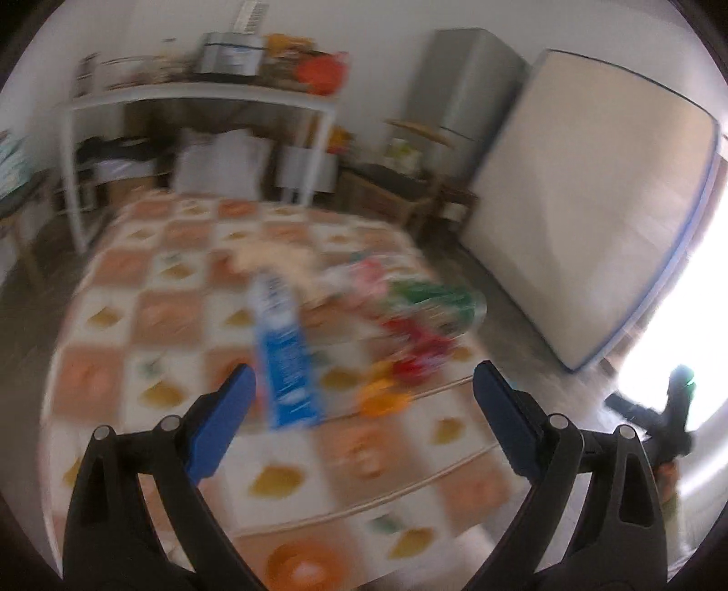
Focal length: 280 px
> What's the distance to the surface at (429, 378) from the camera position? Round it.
Approximately 0.34 meters.
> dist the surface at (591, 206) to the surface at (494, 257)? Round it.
Approximately 0.76 meters.
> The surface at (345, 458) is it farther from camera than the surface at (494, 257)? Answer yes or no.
No.
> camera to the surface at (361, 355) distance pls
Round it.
Approximately 0.34 meters.
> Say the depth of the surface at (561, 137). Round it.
Approximately 1.23 meters.
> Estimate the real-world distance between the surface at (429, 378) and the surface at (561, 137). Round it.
Approximately 1.80 meters.
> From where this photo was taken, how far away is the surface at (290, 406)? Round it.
Approximately 0.22 meters.
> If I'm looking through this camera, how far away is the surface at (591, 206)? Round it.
Approximately 1.11 meters.
